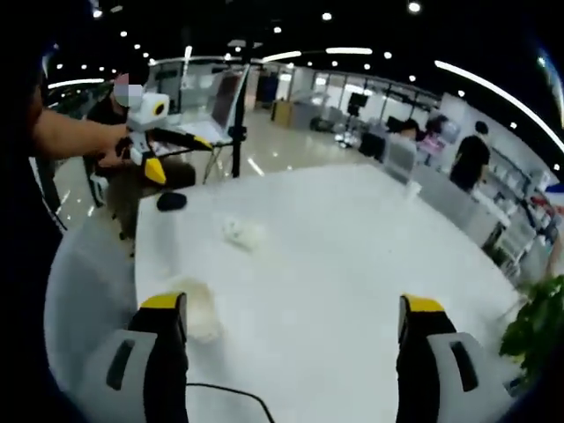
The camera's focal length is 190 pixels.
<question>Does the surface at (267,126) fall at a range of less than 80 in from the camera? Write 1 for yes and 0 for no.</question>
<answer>0</answer>
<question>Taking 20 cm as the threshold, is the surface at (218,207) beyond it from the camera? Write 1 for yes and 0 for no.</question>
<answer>1</answer>
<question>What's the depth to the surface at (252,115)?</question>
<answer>roughly 531.3 cm</answer>
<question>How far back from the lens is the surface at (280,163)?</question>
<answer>roughly 299.3 cm</answer>
